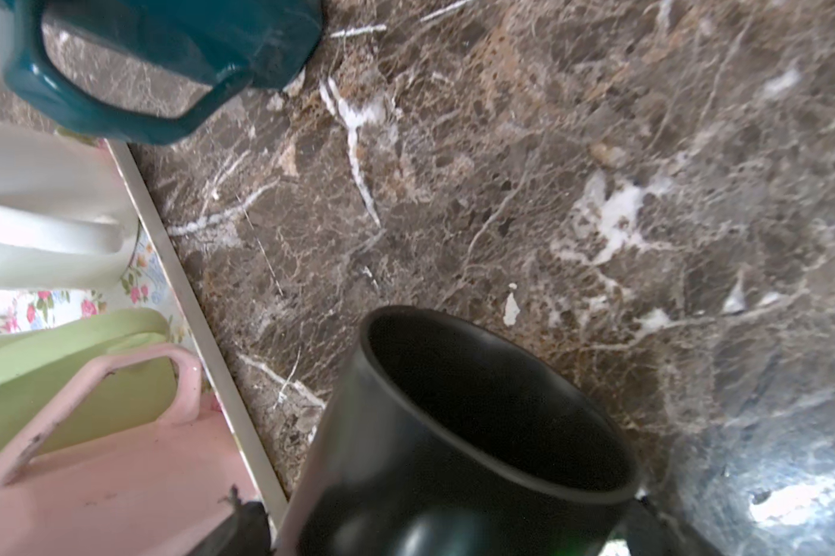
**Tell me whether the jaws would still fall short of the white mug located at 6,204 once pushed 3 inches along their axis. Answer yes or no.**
yes

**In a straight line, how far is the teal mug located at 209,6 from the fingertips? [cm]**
17.1 centimetres

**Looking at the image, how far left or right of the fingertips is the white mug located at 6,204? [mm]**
left 209 millimetres

